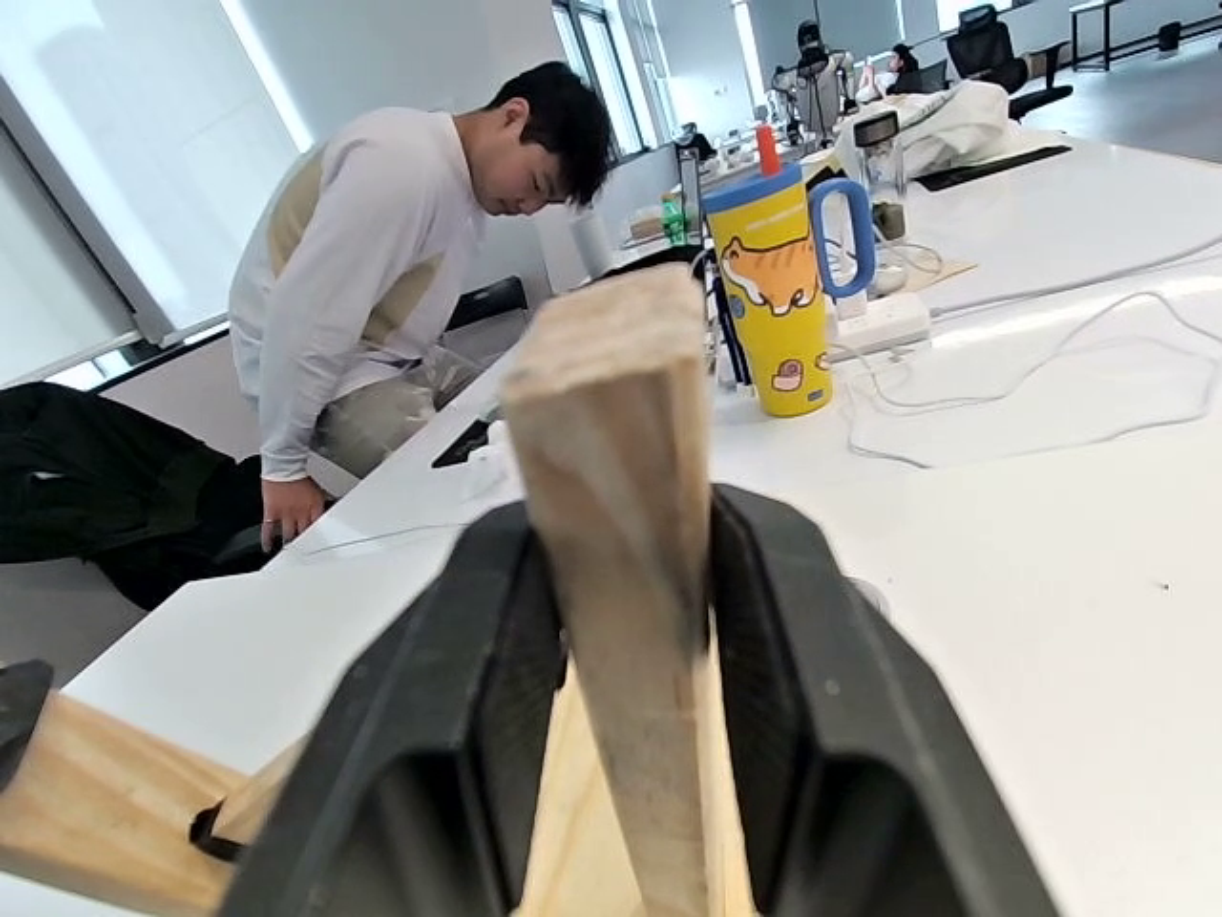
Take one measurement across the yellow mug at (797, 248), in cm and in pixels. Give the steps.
True span ~ 17.3 cm
Edge pixels: (779, 174), (832, 385)
Apparent span = sqrt((832 - 779)**2 + (385 - 174)**2) = 218 px
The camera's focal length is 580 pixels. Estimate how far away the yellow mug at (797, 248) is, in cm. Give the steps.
Depth = focal length * true span / apparent span = 580 * 17.3 / 218 = 46.0 cm
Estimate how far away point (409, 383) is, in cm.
100.9
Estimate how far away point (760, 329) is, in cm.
46.1
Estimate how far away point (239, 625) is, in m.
0.542
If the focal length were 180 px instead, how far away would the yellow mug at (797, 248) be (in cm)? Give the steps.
Depth = focal length * true span / apparent span = 180 * 17.3 / 218 = 14.3 cm
